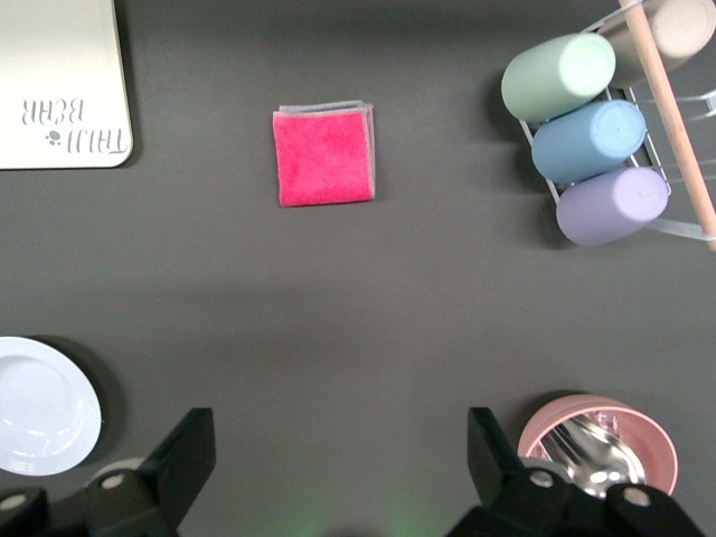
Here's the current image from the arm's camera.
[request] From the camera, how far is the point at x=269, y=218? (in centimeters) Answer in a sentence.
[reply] In this image, the depth of the point at x=269, y=218 is roughly 57.2 cm.
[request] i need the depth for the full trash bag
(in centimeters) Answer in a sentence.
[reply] I don't see the full trash bag anywhere in the frame.
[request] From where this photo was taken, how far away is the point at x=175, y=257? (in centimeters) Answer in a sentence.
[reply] Along the camera's viewing axis, the point at x=175, y=257 is 59.0 cm out.
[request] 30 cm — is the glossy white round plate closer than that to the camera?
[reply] No.
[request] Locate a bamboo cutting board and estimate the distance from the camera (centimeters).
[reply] I don't see a bamboo cutting board.
